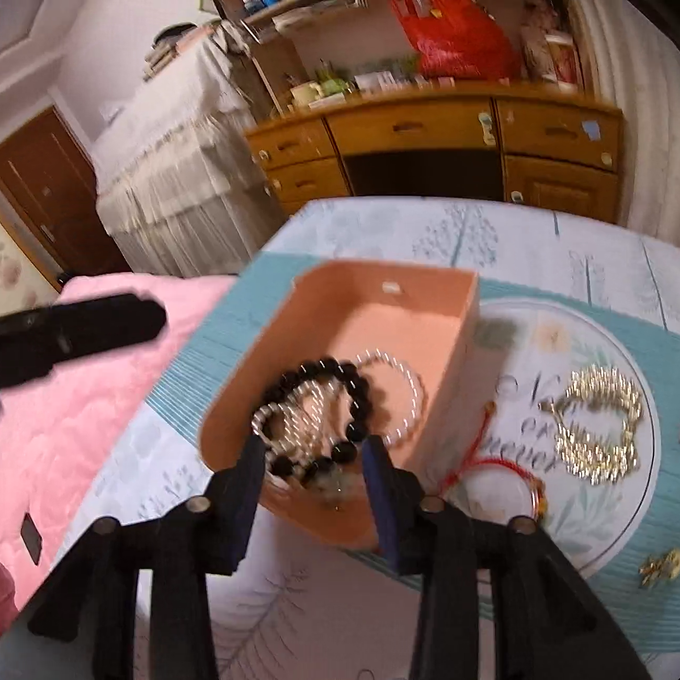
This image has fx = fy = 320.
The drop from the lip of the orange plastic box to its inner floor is 5cm.
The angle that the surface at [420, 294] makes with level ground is 86°.
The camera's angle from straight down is 44°.
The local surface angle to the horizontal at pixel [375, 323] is 2°.
